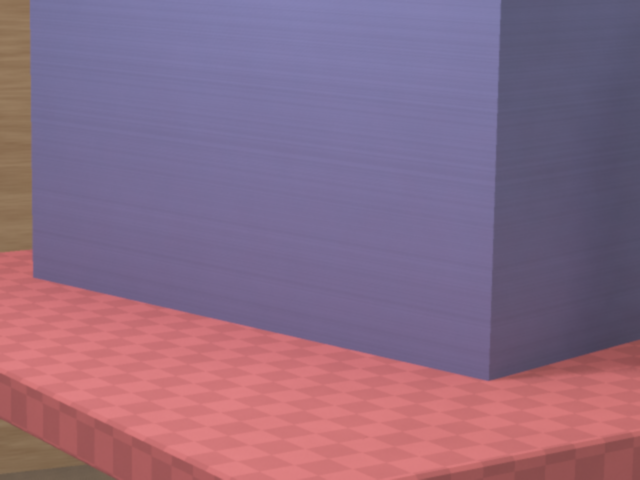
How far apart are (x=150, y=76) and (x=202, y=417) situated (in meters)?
0.316

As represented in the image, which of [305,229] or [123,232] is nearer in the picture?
[305,229]

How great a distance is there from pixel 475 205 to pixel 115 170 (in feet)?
0.984

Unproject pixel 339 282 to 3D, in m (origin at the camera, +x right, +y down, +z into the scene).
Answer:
(0.011, 0.025, 1.127)

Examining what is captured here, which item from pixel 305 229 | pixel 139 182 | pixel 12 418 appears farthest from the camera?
pixel 139 182

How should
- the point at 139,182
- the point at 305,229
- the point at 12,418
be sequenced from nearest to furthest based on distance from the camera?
the point at 12,418 → the point at 305,229 → the point at 139,182

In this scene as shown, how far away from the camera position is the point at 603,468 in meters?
0.950

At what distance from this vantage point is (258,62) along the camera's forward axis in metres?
1.151

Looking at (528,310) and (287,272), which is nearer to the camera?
(528,310)

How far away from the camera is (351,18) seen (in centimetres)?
109.6

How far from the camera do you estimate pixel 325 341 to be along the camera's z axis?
1.140 meters

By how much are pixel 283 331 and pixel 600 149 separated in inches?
8.71

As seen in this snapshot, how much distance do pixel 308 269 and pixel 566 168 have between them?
0.551ft

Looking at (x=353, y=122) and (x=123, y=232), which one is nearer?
(x=353, y=122)

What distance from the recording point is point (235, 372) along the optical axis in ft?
3.507

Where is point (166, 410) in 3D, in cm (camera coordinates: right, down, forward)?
(-7.9, 8.8, 98.7)

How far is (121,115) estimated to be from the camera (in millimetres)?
1243

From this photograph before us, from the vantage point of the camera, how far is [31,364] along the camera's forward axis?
1.080 meters

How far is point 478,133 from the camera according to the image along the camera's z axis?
3.421 ft

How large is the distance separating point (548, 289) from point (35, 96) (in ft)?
1.335

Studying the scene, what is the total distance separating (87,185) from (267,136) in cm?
17.4

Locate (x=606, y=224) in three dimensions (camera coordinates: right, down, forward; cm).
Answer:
(16.8, -0.9, 112.3)

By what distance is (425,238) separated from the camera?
1077 millimetres
